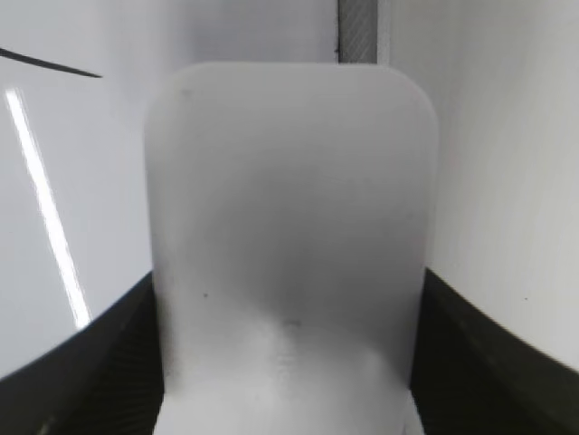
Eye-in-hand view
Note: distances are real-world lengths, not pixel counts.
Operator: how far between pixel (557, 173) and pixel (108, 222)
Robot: 19.8 centimetres.
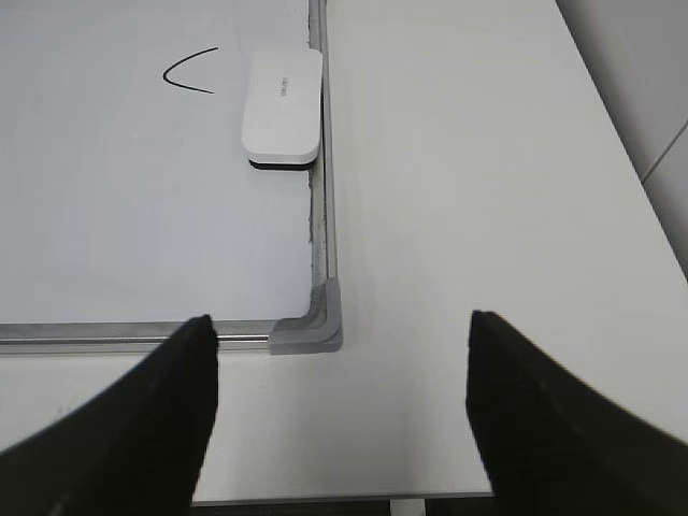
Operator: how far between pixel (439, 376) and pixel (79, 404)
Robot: 21.6 centimetres.
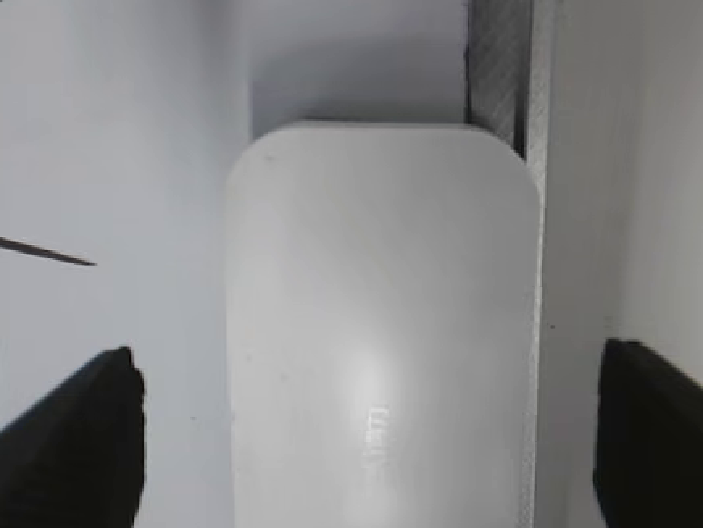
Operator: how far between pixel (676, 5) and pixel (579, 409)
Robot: 10.6 centimetres.
